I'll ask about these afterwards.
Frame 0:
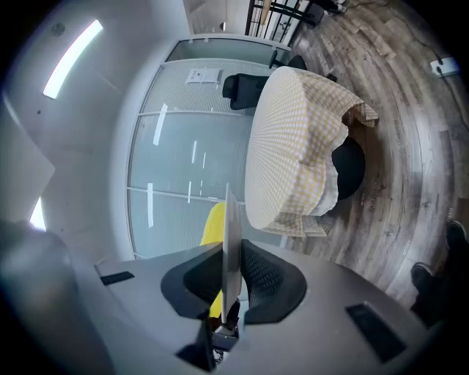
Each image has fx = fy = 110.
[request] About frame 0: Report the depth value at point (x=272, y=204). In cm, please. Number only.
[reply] 42
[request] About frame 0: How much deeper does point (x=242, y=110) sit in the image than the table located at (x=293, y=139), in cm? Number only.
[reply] 95
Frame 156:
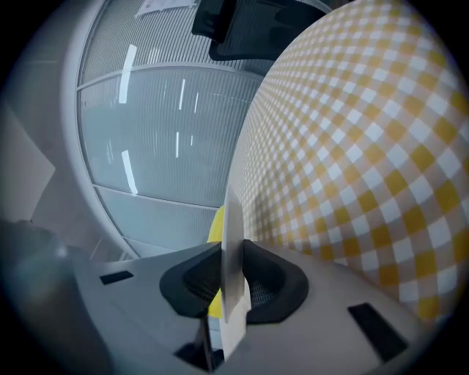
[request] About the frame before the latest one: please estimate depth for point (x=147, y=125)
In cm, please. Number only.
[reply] 118
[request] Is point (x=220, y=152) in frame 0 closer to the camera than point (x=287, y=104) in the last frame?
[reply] no
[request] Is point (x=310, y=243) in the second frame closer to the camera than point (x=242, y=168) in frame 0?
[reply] yes
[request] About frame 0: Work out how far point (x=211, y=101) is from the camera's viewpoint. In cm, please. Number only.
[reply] 121
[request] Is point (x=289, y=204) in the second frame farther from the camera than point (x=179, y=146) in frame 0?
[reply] no
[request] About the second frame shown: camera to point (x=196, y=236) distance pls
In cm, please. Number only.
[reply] 129
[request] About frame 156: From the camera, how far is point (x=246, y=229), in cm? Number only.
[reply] 24
